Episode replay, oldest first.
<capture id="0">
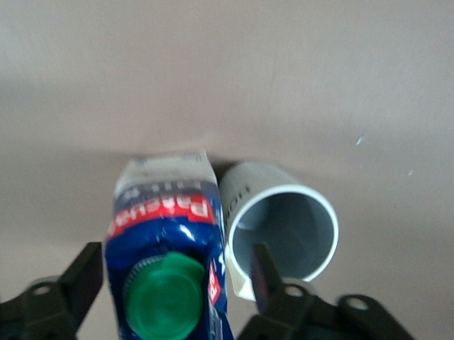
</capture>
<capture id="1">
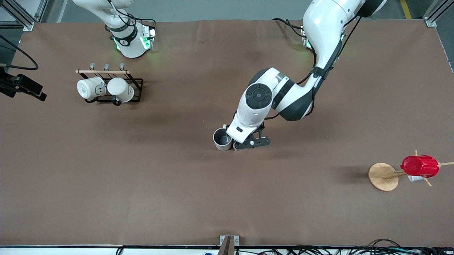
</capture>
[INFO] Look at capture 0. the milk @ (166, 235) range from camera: 15.0 centimetres
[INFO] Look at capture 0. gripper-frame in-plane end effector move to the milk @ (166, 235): 0.4 centimetres to the left / 2.2 centimetres up
